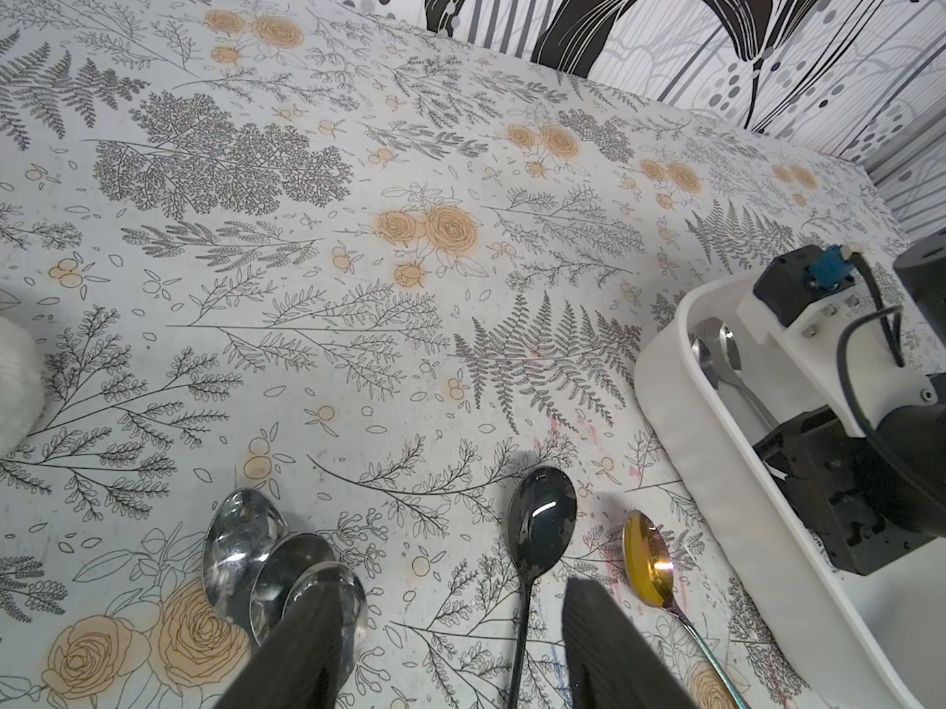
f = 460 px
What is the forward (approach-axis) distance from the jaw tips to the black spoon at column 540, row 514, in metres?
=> Estimated 0.114 m.
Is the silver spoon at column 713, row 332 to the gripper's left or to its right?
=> Right!
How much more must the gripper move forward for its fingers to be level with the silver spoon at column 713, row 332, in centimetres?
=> About 25.3 cm along the axis.
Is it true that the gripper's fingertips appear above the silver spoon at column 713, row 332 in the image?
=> Nope.
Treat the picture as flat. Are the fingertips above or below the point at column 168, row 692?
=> The fingertips appear above the point at column 168, row 692 in the picture.
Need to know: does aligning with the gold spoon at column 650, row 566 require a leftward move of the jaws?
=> Nope
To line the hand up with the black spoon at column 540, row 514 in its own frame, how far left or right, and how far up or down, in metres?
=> You'd move 0.049 m right and 0.097 m down.
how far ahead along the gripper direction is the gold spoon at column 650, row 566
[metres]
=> I'd say 0.110 m.
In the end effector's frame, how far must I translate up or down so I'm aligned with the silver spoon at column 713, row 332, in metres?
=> Go 0.066 m down.
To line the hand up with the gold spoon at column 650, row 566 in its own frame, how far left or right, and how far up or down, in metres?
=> It's 0.111 m right and 0.129 m down.
